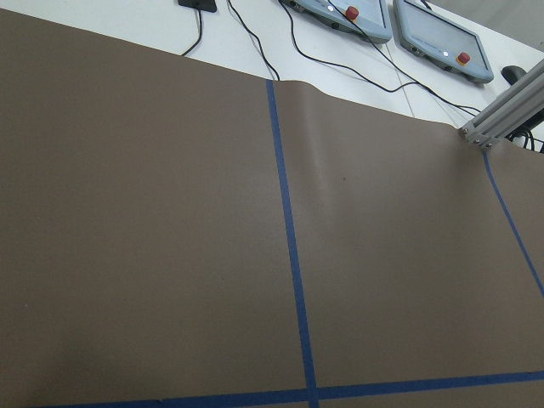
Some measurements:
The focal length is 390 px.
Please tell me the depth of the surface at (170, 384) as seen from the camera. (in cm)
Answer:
From the viewpoint of this photo, the surface at (170, 384) is 31.0 cm away.
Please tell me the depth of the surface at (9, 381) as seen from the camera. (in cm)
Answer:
The z-distance from the camera to the surface at (9, 381) is 27.0 cm.
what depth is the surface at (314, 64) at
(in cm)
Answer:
Measured from the camera, the surface at (314, 64) is 80.9 cm away.
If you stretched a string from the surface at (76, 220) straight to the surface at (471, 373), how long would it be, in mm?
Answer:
The distance separating the surface at (76, 220) and the surface at (471, 373) is roughly 438 mm.
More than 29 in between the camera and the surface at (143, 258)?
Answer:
No
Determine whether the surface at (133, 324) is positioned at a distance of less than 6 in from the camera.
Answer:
No
